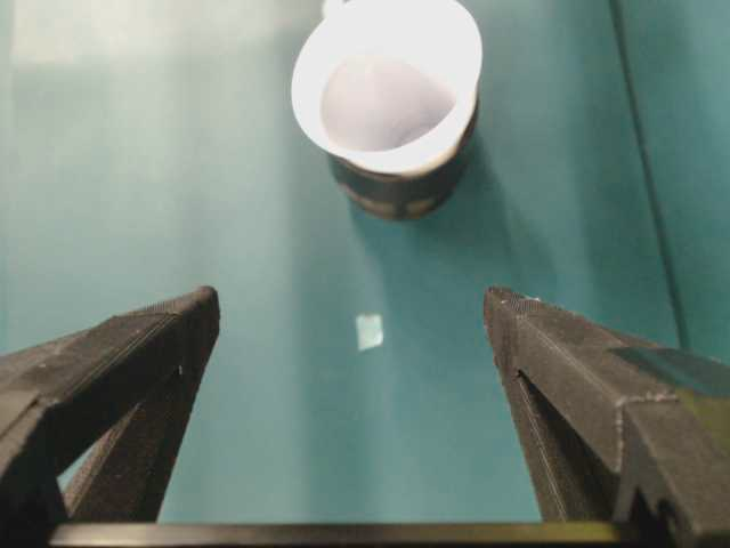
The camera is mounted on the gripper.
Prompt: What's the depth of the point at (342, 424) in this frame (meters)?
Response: Close to 0.353 m.

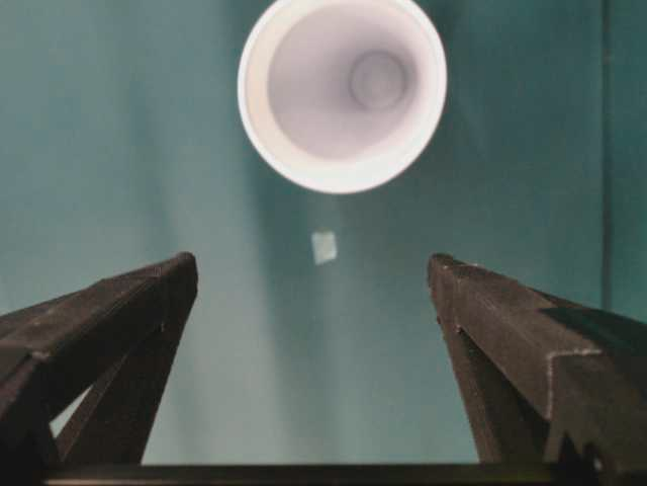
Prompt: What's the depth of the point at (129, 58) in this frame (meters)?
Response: Close to 0.328 m.

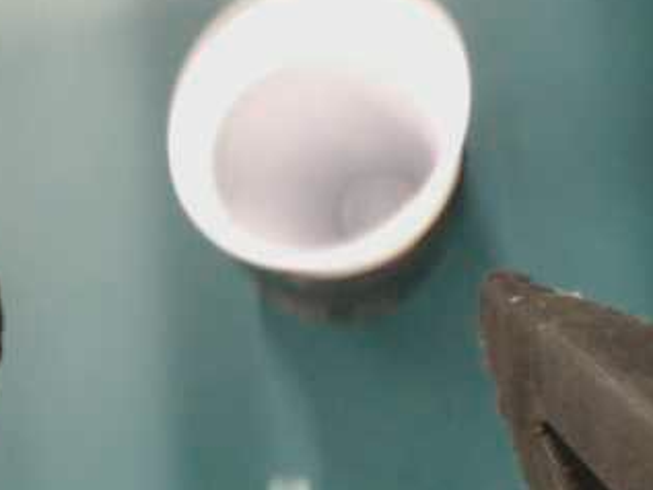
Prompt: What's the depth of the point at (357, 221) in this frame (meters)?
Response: Close to 0.421 m.

